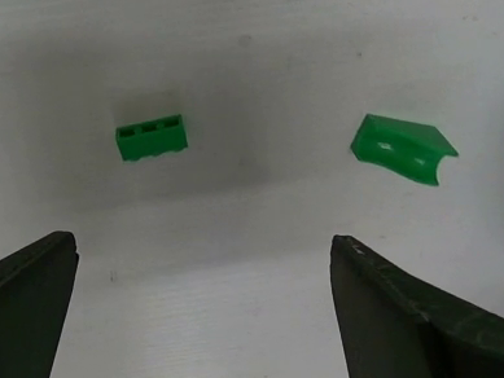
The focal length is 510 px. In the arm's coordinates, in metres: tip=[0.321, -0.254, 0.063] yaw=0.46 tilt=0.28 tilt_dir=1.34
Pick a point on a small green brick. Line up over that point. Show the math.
Small green brick: at (157, 137)
Going straight down, the gripper lands at: (179, 149)
Error right in the picture ≈ -0.008 m
Error up in the picture ≈ 0.011 m
Picture right, in the arm's axes = (cos(yaw), sin(yaw)) = (cos(0.46), sin(0.46)) = (0.896, 0.444)
Picture up, in the arm's axes = (-sin(yaw), cos(yaw)) = (-0.444, 0.896)
Move = error right × picture right + error up × picture up = -0.008 × (0.896, 0.444) + 0.011 × (-0.444, 0.896) = (-0.012, 0.006) m
Goal = tip + move = (0.321, -0.254) + (-0.012, 0.006) = (0.309, -0.248) m
Distance to move = √((-0.012)² + 0.006²) = 0.013 m
Lined up before the move (within 0.02 m)? 0.013 < 0.02, so yes
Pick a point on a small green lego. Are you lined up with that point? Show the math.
Small green lego: at (411, 148)
Going straight down, the gripper lands at: (179, 149)
Error right in the picture ≈ 0.086 m
Error up in the picture ≈ 0.000 m
Picture right, in the arm's axes = (cos(yaw), sin(yaw)) = (cos(0.46), sin(0.46)) = (0.896, 0.444)
Picture up, in the arm's axes = (-sin(yaw), cos(yaw)) = (-0.444, 0.896)
Move = error right × picture right + error up × picture up = 0.086 × (0.896, 0.444) + 0.000 × (-0.444, 0.896) = (0.077, 0.038) m
Goal = tip + move = (0.321, -0.254) + (0.077, 0.038) = (0.398, -0.216) m
Distance to move = √(0.077² + 0.038²) = 0.086 m
Lined up (within 0.02 m)? 0.086 ≥ 0.02, so no
